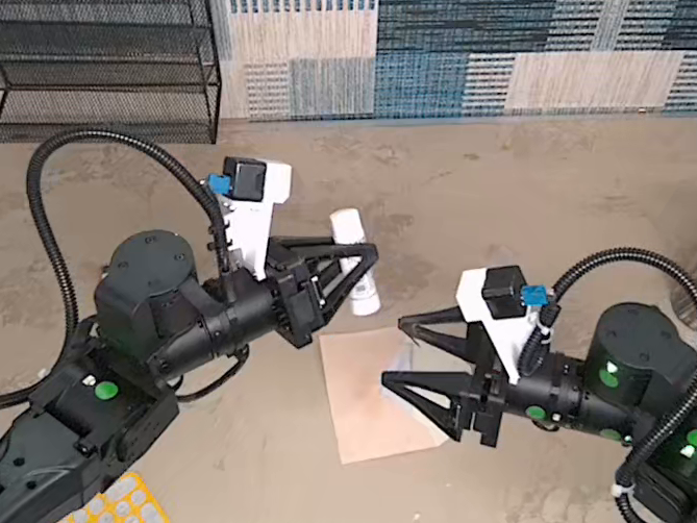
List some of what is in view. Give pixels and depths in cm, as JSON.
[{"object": "black wire shelf rack", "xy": [57, 19], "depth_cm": 111.7}]
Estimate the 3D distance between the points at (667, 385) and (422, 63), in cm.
73.2
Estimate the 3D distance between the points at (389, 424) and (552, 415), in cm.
32.8
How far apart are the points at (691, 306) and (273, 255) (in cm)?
62.0
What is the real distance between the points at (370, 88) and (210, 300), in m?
0.75
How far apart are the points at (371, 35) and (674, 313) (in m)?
0.56
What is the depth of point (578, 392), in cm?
61.4
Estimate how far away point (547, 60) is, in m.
1.19
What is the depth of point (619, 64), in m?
1.19
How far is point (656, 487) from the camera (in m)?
0.57
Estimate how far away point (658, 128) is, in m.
1.23
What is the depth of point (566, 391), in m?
0.62
